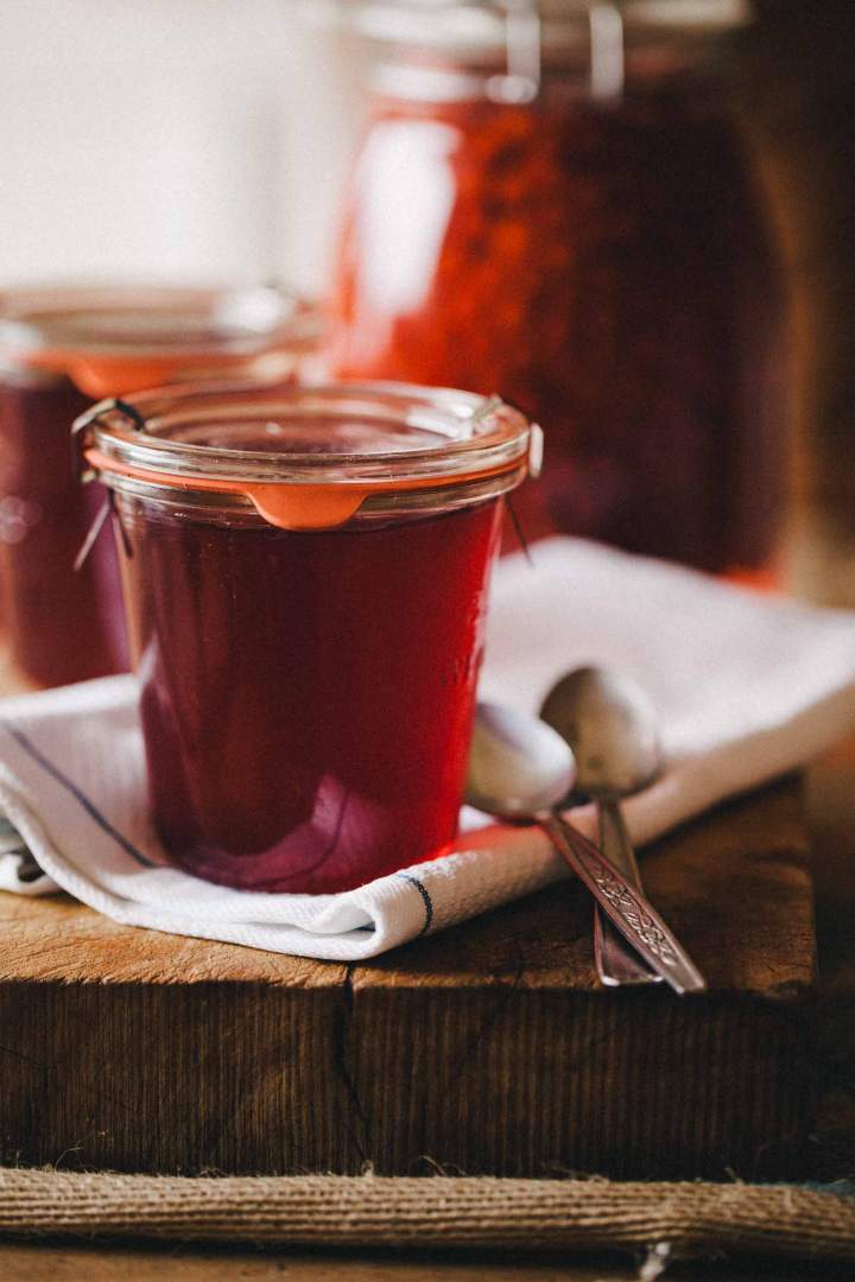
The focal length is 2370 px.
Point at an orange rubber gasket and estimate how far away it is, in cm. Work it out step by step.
Pixel: (295, 496)
Edges: (87, 462), (518, 465)
Span in the image = √((518 − 87)² + (465 − 462)²) = 431 px
True span ≈ 8.2 cm
Distance from the camera = focal length × true span ÷ span in the image = 2370 × 8.2 ÷ 431 = 45.1 cm
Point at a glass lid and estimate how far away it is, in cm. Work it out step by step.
Pixel: (309, 445)
Edges: (78, 442), (539, 442)
Span in the image = 539 − 78 = 461 px
True span ≈ 9.5 cm
Distance from the camera = focal length × true span ÷ span in the image = 2370 × 9.5 ÷ 461 = 48.8 cm
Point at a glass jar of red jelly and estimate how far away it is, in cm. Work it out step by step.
Pixel: (308, 614)
Edges: (301, 892), (308, 387)
Span in the image = √((308 − 301)² + (892 − 387)²) = 505 px
True span ≈ 10.1 cm
Distance from the camera = focal length × true span ÷ span in the image = 2370 × 10.1 ÷ 505 = 47.4 cm
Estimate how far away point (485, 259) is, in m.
0.66
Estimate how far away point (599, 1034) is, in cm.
45.0
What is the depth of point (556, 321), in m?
0.66
